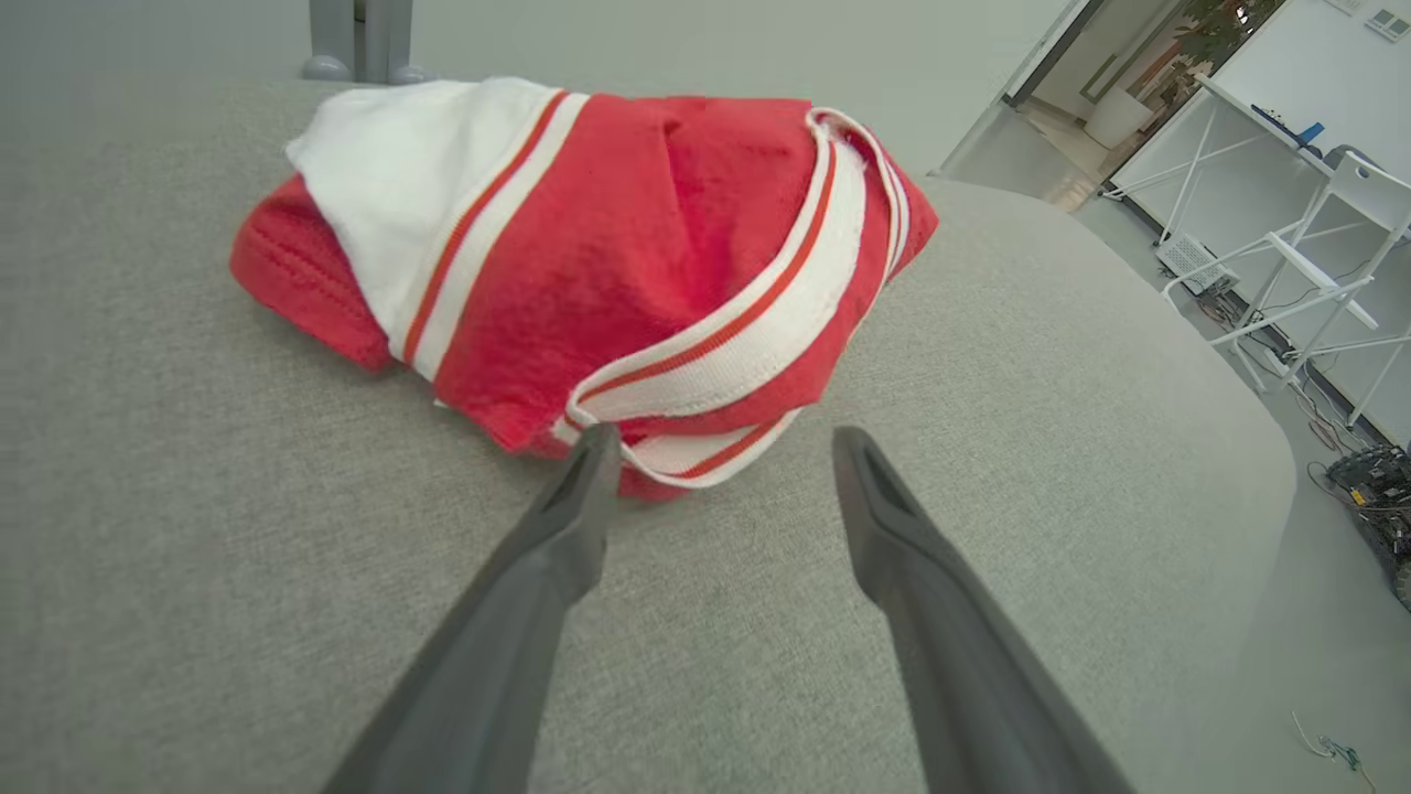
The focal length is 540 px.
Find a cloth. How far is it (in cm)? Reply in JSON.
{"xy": [614, 257], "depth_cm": 14.0}
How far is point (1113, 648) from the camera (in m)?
0.23
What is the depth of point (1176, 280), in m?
2.48
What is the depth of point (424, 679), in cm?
6.0
